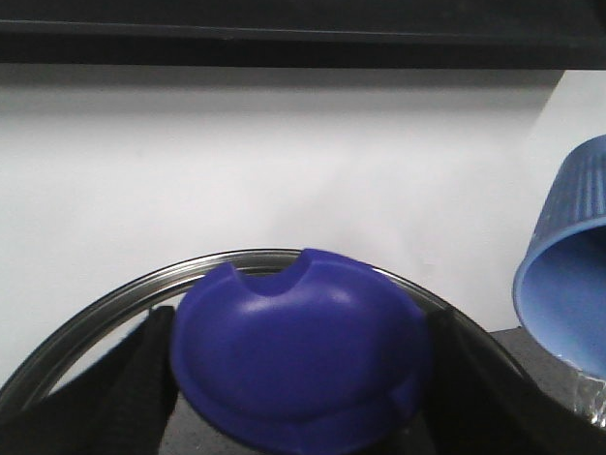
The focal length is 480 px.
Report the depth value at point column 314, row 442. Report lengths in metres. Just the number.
0.098

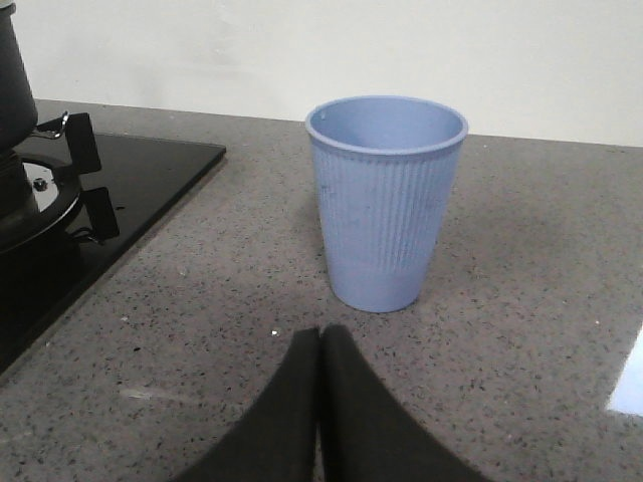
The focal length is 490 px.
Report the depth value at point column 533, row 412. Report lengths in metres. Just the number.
0.228

